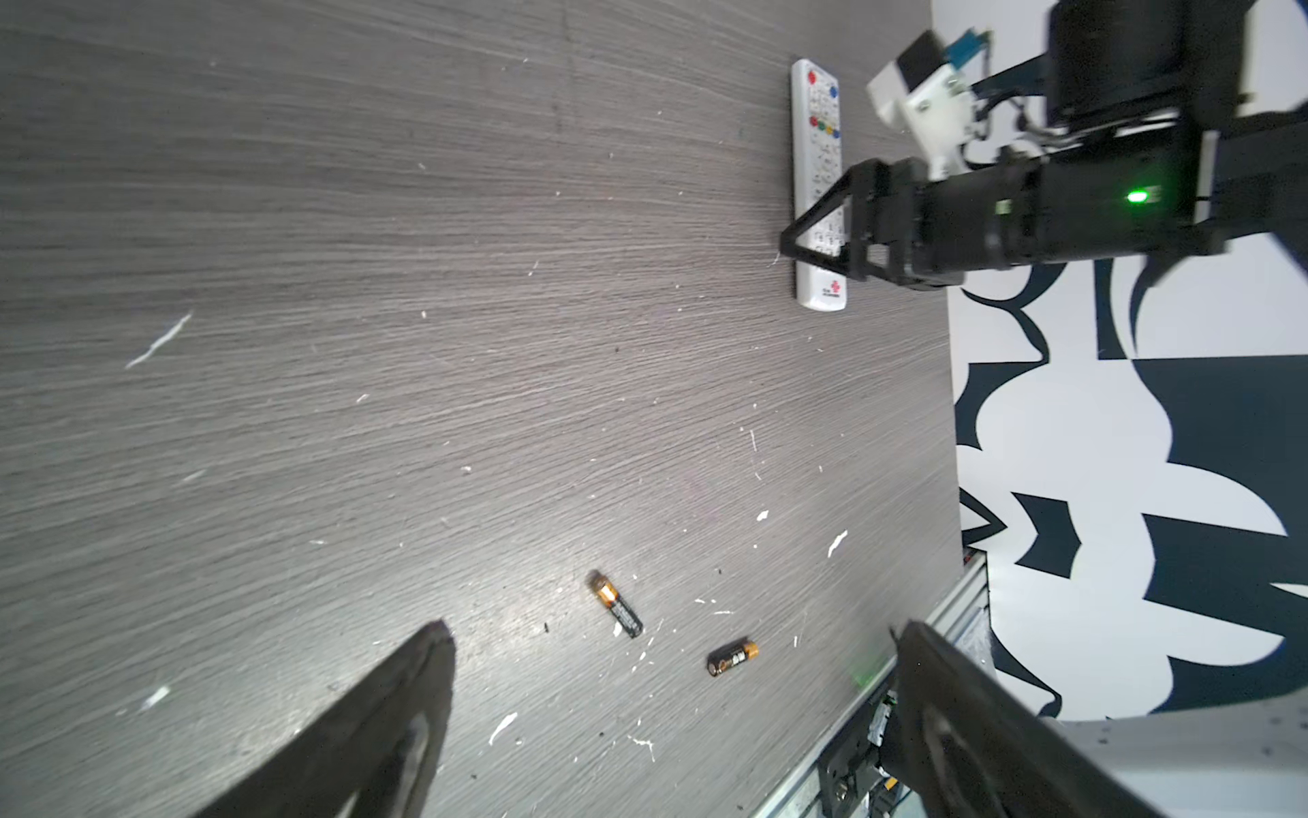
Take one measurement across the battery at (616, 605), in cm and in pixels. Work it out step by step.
Actual span ≈ 4.6 cm
Edge pixels: (591, 573), (639, 634)
Span in the image = √((639 - 591)² + (634 - 573)²) = 78 px
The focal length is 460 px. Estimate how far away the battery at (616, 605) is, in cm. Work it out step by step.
Distance = focal length · actual span / span in the image = 460 · 4.6 / 78 = 27.1 cm
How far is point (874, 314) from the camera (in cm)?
46.4
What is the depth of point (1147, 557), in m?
0.526
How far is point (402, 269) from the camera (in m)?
0.206
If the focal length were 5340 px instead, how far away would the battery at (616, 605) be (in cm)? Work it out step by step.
Distance = focal length · actual span / span in the image = 5340 · 4.6 / 78 = 314.9 cm
